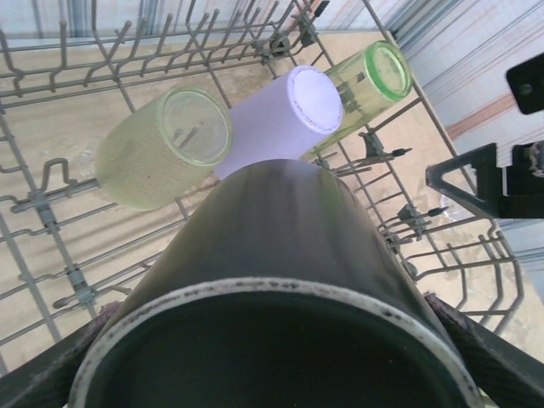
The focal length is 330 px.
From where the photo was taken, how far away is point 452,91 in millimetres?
695

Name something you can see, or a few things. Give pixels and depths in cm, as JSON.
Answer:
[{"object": "lavender cup", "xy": [280, 119], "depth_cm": 26.4}, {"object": "frosted yellow-green cup", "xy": [161, 149], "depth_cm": 21.4}, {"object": "bright green cup", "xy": [374, 81], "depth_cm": 30.6}]

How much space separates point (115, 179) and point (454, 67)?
706 mm

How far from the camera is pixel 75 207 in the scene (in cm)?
31.6

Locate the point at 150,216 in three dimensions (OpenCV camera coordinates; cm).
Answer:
(-12.5, 1.5, 34.8)

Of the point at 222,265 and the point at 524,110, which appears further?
the point at 524,110

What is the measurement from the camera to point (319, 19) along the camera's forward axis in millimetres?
590

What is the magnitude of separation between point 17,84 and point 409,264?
0.50 meters

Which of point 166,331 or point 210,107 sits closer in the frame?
point 166,331

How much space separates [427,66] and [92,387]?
828mm

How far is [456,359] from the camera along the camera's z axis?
61mm

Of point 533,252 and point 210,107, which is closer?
point 210,107

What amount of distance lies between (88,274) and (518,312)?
679 millimetres

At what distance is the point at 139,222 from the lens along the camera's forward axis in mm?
341

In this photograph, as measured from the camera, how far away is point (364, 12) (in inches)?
24.95

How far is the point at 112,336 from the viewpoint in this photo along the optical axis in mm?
63

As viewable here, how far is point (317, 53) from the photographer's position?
0.56m

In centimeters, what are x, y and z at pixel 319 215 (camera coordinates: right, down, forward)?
(1.3, 0.3, 8.5)
